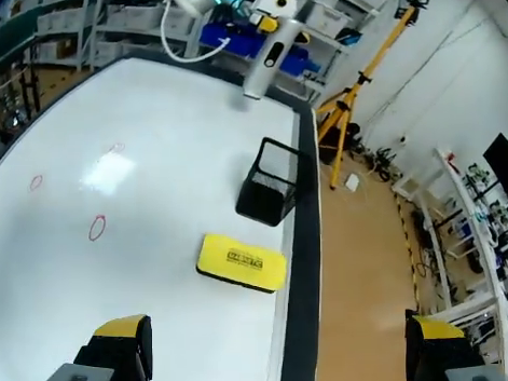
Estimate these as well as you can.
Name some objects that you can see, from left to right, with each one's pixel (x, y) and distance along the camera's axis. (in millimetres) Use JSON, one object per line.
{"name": "yellow whiteboard eraser", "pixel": [224, 258], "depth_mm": 262}
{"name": "black mesh pen holder", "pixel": [273, 149], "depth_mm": 311}
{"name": "yellow tripod", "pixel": [337, 111], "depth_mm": 1609}

